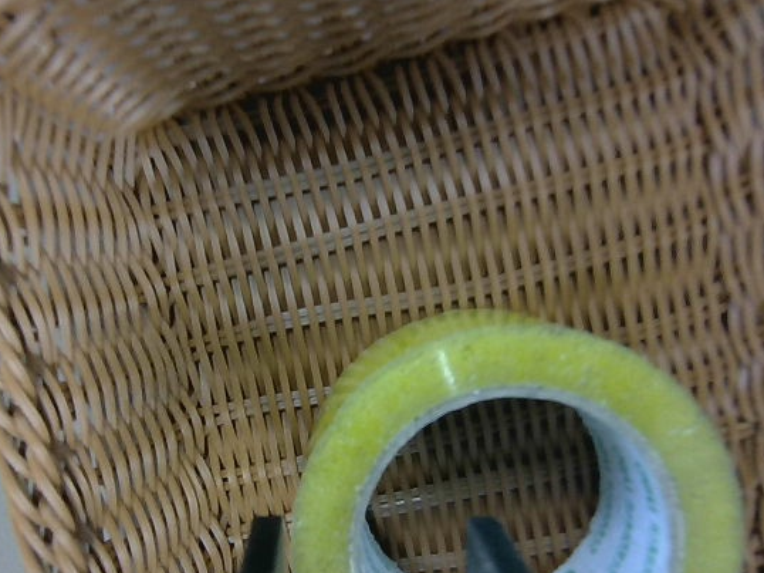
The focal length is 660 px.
side offset the tape at (662, 545): 8.5 centimeters right
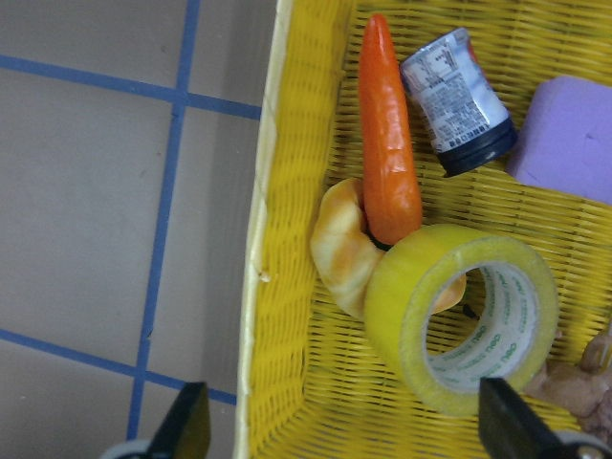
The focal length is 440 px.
side offset the carrot at (392, 193): 4.1 centimeters right
